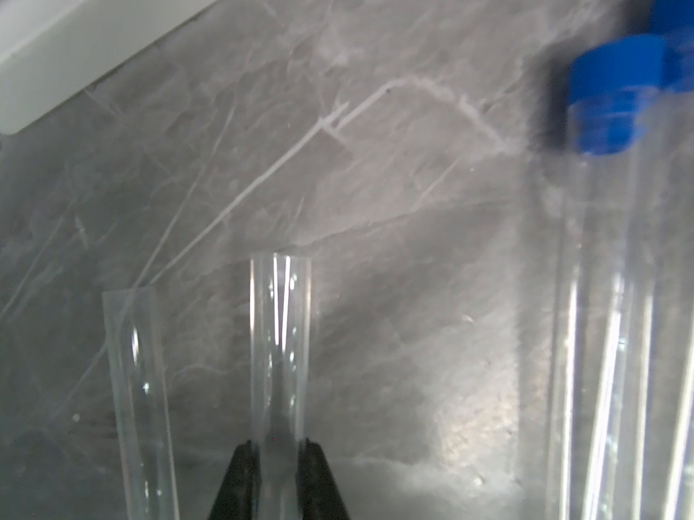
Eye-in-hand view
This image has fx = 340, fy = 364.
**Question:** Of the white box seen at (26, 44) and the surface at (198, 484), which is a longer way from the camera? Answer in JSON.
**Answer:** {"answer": "surface at (198, 484)"}

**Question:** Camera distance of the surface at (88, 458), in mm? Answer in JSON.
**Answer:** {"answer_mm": 101}

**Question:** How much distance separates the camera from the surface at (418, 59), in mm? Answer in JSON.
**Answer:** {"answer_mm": 99}

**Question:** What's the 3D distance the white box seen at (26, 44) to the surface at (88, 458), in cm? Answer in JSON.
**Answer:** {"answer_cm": 12.2}

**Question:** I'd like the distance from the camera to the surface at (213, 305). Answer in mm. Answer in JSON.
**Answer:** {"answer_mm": 100}

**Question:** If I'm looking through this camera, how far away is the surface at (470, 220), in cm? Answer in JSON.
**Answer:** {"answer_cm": 9.9}

